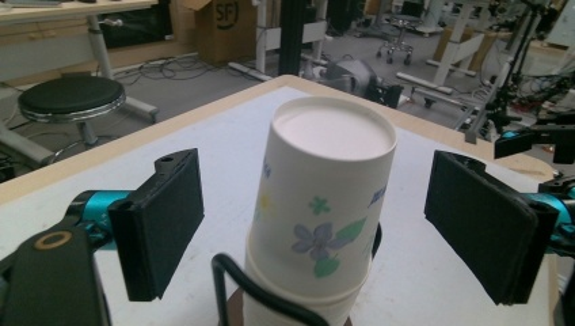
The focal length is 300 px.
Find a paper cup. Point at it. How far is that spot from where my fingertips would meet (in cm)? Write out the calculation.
Where the fingertips would meet: pixel (312, 182), depth ~ 11.4 cm
Paper cup: pixel (330, 148), depth ~ 11.8 cm
Ahead = object depth - fingertip depth = 11.8 - 11.4 = 0.4 cm
Right of the fingertips ~ 0.7 cm
Down from the fingertips ~ -1.3 cm
Distance = sqrt(ahead**2 + right**2 + down**2) = sqrt(0.4**2 + 0.7**2 + (-1.3)**2) = 1.5 cm
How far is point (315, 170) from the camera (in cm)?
11.4
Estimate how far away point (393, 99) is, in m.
1.93
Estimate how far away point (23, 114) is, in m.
0.93
